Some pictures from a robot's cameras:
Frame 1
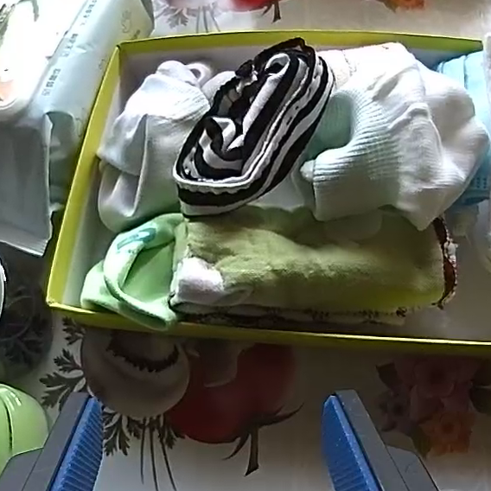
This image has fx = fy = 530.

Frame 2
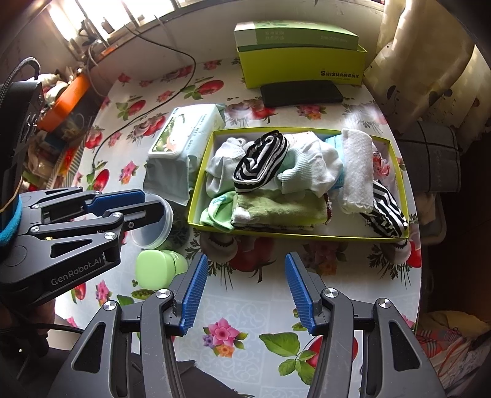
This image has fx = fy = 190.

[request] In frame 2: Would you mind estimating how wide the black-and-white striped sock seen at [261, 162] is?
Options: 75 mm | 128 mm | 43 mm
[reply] 43 mm
